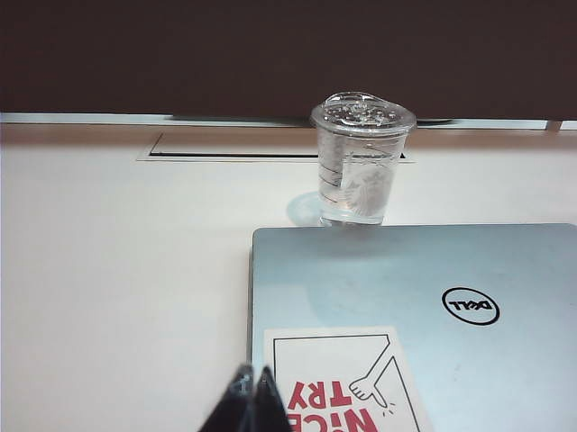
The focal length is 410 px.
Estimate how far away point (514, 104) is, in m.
0.706
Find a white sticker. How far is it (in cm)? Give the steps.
Pixel: (343, 377)
Edge pixels: (277, 379), (412, 379)
Span in the image = 412 - 277 = 135 px
Actual span ≈ 8.2 cm
Distance from the camera = focal length × actual span / span in the image = 410 × 8.2 / 135 = 24.9 cm
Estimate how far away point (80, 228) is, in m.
0.415
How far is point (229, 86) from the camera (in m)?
0.664
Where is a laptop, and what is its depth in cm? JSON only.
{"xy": [433, 269], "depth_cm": 34.5}
